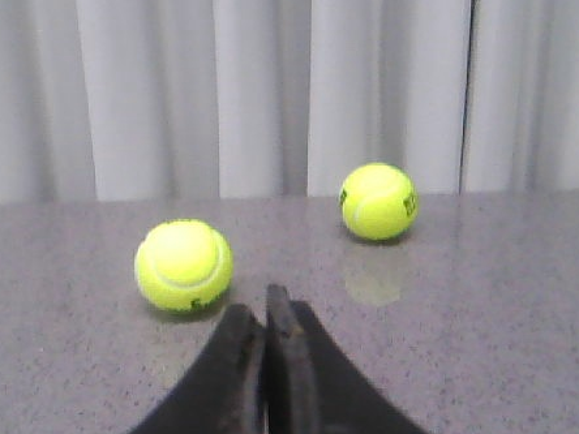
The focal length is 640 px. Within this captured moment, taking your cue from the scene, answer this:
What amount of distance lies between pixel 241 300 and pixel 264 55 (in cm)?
28.3

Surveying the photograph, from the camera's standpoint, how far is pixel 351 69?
649 mm

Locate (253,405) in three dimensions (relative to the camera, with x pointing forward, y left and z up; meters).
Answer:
(0.091, 0.005, -0.027)

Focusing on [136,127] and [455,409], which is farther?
[136,127]

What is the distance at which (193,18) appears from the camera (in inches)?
25.14

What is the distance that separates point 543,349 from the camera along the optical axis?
1.336 feet

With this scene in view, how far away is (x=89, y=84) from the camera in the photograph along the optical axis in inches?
25.34

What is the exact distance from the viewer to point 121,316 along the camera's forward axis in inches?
17.91

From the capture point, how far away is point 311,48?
2.117 ft

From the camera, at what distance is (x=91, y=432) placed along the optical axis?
1.132ft

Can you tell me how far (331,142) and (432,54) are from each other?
13.3 cm

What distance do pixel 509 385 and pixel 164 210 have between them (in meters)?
0.393

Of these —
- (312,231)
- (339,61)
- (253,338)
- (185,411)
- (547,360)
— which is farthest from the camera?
(339,61)

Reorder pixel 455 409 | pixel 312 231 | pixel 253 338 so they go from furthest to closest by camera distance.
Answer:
pixel 312 231, pixel 455 409, pixel 253 338

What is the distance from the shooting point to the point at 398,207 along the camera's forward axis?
1.772 ft

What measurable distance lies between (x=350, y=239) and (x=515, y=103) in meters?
0.245

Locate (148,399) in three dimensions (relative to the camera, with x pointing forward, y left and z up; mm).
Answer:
(368, 81, -105)

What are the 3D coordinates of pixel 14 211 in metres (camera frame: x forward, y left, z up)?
(0.663, 0.288, 0.005)

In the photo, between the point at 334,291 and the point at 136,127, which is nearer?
the point at 334,291

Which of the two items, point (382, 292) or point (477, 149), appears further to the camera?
point (477, 149)

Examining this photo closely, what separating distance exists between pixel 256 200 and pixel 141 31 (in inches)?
8.18

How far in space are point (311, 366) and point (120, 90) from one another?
0.604 meters

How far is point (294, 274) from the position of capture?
0.510 metres
